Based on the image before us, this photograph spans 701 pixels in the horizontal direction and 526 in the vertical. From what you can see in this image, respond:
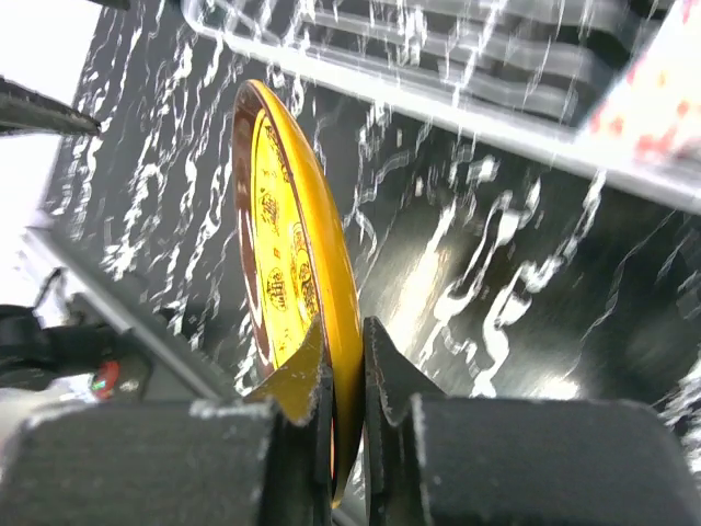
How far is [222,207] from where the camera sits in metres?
0.47

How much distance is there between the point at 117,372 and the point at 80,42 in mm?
495

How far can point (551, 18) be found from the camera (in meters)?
0.31

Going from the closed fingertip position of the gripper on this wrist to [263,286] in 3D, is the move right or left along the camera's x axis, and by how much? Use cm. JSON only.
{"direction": "left", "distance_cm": 4.7}

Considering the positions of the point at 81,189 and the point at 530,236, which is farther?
the point at 81,189

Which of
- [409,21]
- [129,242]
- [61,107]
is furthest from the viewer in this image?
[129,242]

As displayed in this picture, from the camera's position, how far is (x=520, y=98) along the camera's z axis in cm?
32.1

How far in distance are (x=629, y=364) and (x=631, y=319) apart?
29mm

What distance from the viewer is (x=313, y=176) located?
0.370ft

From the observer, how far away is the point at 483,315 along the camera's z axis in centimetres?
32.4

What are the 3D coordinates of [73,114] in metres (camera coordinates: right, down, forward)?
(-0.135, -0.074, 0.204)

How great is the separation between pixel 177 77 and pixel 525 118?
426mm

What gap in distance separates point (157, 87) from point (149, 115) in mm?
38

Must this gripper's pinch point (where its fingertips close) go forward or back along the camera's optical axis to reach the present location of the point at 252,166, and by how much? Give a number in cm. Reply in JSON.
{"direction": "forward", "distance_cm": 5.6}

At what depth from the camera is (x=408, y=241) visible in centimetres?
35.9

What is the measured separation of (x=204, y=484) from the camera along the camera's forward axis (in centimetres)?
3.2

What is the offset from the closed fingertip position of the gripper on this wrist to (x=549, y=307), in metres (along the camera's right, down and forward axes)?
(0.139, 0.009, 0.152)

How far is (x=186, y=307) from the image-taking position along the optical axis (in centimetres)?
49.2

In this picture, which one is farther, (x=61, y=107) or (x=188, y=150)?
(x=188, y=150)

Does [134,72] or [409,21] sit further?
[134,72]

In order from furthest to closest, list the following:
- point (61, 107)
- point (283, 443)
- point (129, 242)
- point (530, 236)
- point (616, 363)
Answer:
point (129, 242), point (530, 236), point (616, 363), point (61, 107), point (283, 443)

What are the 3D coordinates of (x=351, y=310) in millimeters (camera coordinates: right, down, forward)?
(-1, 10, 105)

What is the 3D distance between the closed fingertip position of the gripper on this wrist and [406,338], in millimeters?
213

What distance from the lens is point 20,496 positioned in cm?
3.0

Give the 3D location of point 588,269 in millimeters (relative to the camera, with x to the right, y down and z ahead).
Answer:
(160, 1, 291)

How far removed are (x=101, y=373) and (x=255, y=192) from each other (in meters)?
0.47

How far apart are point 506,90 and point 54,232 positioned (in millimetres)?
678
